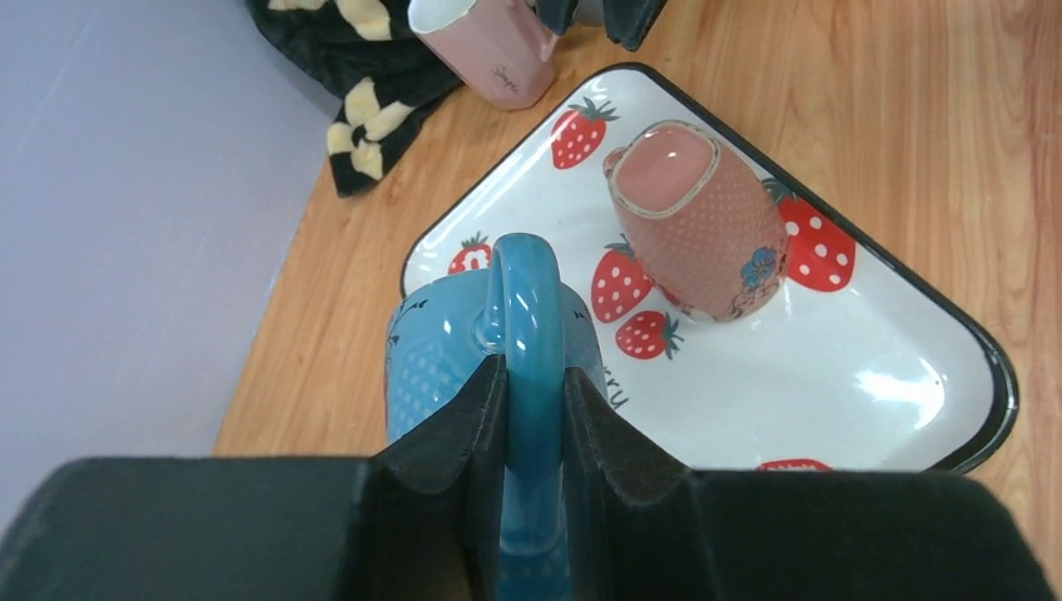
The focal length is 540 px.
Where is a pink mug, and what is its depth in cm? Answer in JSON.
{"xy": [698, 213], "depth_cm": 24.2}
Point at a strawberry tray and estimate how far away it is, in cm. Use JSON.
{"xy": [857, 378], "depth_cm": 27.1}
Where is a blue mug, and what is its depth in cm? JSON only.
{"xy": [517, 312], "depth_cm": 13.3}
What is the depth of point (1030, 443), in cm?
23.0
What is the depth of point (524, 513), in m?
0.127
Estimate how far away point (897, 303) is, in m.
0.269
